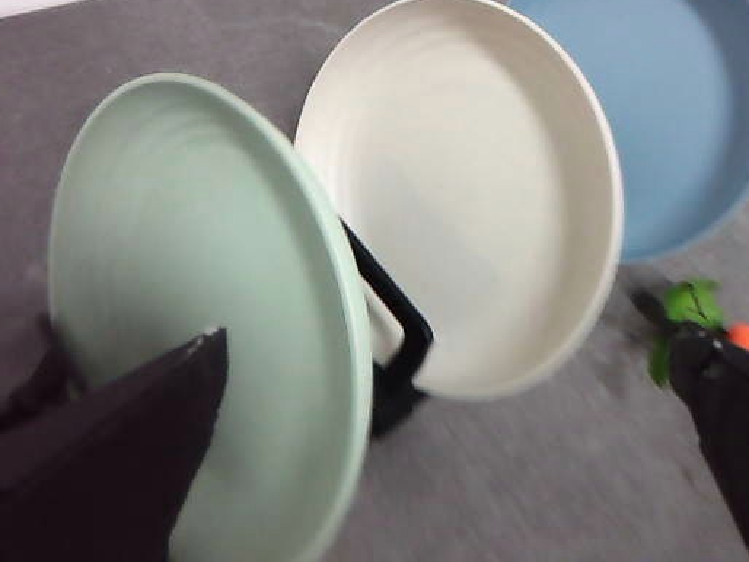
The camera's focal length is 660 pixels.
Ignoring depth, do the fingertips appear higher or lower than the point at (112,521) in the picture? higher
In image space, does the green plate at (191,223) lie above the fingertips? yes
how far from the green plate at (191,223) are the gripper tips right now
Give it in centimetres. roughly 17.6 centimetres
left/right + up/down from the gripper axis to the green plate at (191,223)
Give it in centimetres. left: 10.7 centimetres and down: 2.7 centimetres
